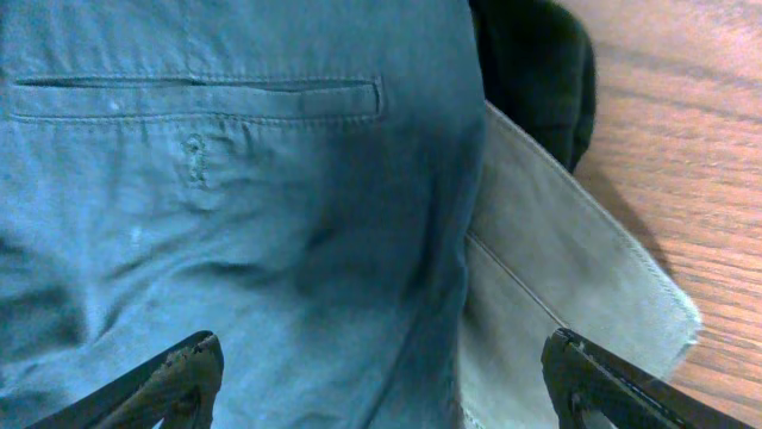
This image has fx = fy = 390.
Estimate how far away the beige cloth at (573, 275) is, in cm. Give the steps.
Physical span ≈ 7.1 cm
Endpoints: (469, 266), (675, 285)
Span in the image = √((675 - 469)² + (285 - 266)²) = 207 px
Depth = focal length · physical span / span in the image = 390 · 7.1 / 207 = 13.4 cm
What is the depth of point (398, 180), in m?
0.14
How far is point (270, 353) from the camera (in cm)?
14.9
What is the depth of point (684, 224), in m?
0.16
